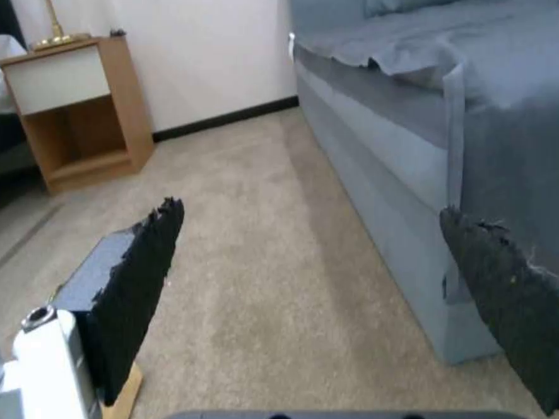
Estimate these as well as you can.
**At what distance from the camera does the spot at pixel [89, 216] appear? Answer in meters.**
It's 1.129 m away.

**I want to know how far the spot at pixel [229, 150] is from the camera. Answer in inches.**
Roughly 55.5 in.

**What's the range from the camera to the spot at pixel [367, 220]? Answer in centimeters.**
Roughly 70.6 cm.

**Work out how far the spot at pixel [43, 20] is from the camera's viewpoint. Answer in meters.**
Looks like 1.536 m.

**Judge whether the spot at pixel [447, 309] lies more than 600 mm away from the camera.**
No

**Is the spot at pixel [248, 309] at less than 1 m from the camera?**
Yes

